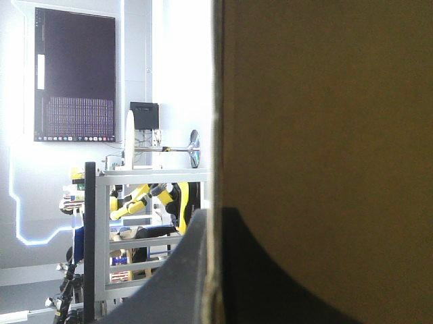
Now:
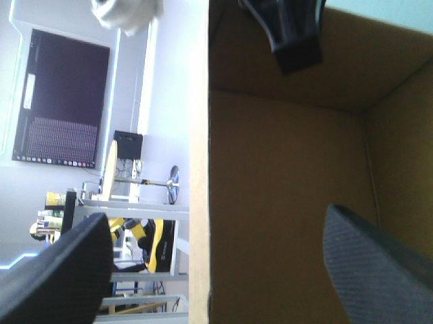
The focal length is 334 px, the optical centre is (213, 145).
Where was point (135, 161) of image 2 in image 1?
[154, 131]
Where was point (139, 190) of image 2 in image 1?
[161, 158]
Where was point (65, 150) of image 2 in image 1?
[84, 126]
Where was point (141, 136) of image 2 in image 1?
[157, 105]
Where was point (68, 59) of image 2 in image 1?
[74, 34]
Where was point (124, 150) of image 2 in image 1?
[142, 120]
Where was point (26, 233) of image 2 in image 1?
[55, 208]
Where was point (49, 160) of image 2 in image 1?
[70, 138]
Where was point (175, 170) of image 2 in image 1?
[195, 134]
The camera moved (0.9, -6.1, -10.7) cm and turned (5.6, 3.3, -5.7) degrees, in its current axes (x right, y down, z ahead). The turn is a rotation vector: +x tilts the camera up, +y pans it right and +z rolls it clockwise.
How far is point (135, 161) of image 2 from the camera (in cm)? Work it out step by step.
Same point in image 1: (154, 131)
Lens distortion: small
Without the rotation = (154, 131) rotated by (-5.6, -3.3, 5.7) degrees = (134, 157)
Disparity in y = 157 - 161 = -4 px, too small to triangulate
Depth by eye ≈ 463.5 cm
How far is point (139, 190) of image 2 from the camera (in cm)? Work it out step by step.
Same point in image 1: (161, 158)
Lens distortion: small
Without the rotation = (161, 158) rotated by (-5.6, -3.3, 5.7) degrees = (138, 185)
Disparity in y = 185 - 190 = -5 px, too small to triangulate
Depth by eye ≈ 428.0 cm
